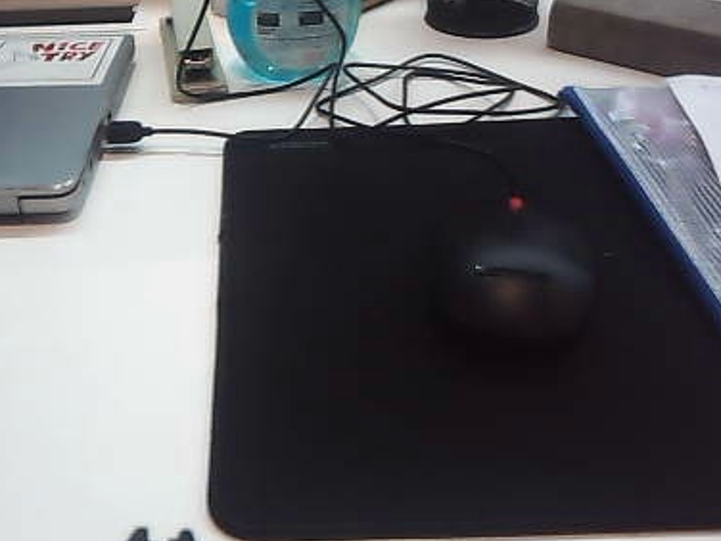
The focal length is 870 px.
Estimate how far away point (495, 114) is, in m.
0.518
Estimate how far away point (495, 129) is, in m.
0.500
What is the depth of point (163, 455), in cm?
30.1
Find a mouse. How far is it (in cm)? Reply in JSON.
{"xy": [514, 282], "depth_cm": 32.6}
